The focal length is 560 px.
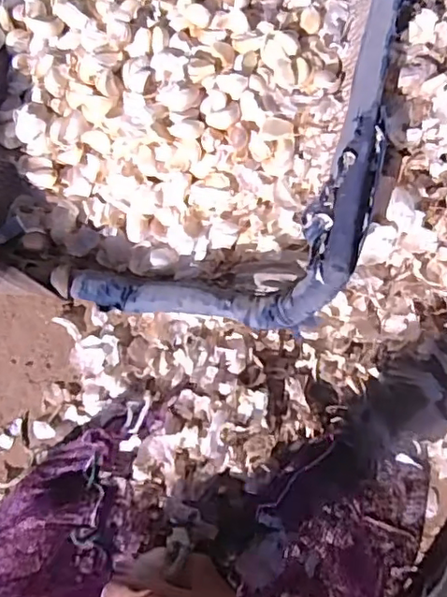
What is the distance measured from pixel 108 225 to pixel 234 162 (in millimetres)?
136

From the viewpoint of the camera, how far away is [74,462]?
0.552 m

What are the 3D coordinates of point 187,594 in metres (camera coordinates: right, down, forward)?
(-0.024, 0.198, 0.453)

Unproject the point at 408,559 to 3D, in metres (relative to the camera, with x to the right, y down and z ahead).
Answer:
(0.170, 0.226, 0.573)

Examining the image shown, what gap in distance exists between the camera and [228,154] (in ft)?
1.650

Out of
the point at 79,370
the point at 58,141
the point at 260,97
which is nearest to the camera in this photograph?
the point at 260,97

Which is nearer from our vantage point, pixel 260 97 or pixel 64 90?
pixel 260 97

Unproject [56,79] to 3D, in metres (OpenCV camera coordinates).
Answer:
(-0.173, -0.227, 0.551)

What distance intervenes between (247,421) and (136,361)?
12.9 cm

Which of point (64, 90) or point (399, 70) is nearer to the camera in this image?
point (399, 70)

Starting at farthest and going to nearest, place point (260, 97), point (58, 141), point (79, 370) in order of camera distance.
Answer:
point (79, 370), point (58, 141), point (260, 97)

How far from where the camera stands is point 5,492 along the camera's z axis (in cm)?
60.5

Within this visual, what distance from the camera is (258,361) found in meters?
0.542

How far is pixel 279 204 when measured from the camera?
511mm

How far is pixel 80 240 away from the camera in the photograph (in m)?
0.548

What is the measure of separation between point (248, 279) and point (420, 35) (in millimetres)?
290

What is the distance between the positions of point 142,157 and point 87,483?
293mm

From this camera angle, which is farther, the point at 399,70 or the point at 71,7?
the point at 71,7

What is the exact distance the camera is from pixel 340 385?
0.550 metres

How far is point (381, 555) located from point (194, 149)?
40.7 cm

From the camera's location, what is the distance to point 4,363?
0.611 m

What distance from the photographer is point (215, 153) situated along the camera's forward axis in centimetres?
50.5

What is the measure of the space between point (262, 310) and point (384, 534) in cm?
26.7
